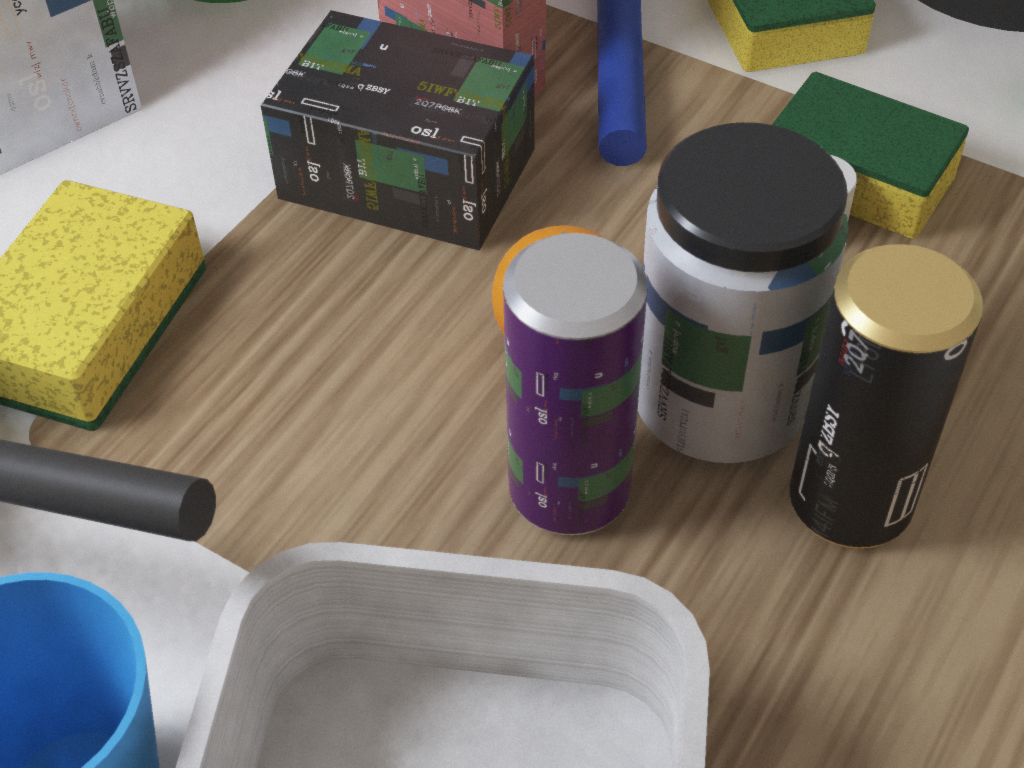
Query: What is the direct line distance between the box at (402, 128) and pixel (261, 485)? Use cm.
Result: 18.4cm
Query: Tell me the distance from the viewpoint to the sponge at (880, 149). Use cm.
Result: 72.6cm
Query: Depth estimate for the can at (882, 392), please. Use cm.
Result: 53.7cm
